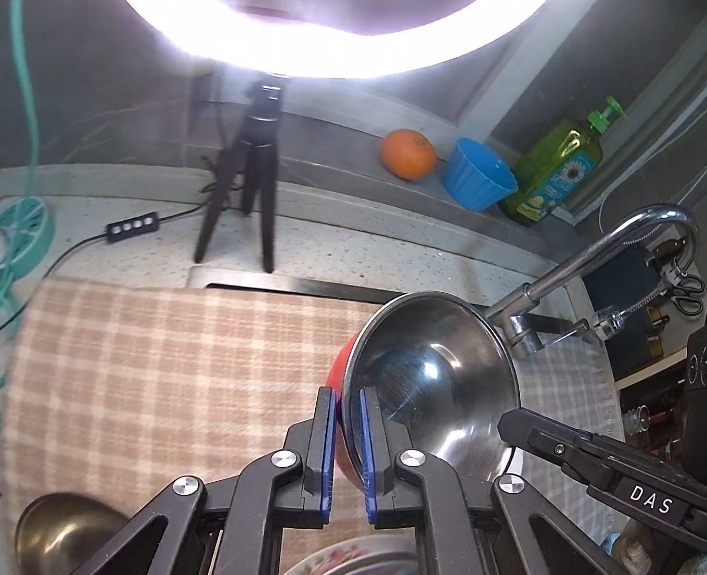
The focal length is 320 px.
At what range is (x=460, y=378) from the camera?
0.178m

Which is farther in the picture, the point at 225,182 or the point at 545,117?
the point at 545,117

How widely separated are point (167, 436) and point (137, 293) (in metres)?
0.139

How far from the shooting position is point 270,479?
2.60 inches

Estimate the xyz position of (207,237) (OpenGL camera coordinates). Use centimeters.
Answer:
(-15.2, 5.5, -30.9)

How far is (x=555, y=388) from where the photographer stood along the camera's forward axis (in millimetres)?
417

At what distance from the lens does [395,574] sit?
0.172 m

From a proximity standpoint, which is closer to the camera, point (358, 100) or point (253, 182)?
point (253, 182)

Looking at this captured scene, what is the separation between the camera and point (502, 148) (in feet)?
1.599

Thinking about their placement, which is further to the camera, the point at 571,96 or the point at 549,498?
the point at 571,96

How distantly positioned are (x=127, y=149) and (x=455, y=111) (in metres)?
0.480

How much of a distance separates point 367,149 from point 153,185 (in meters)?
0.290

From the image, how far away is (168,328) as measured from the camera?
256 millimetres

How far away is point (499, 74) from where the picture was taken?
0.365 metres

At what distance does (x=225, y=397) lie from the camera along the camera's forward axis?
24.6cm

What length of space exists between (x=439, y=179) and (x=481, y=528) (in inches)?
18.42

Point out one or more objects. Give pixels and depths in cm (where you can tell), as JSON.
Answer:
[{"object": "tripod", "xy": [249, 175]}, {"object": "steel bowl", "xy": [436, 378], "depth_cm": 17.7}, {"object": "checked cloth", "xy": [171, 374], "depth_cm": 23.7}, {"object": "brass-coloured bowl", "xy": [62, 535]}, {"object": "tap", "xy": [614, 248], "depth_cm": 27.0}]

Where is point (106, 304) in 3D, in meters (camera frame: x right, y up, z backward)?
(-0.235, -0.011, -0.239)
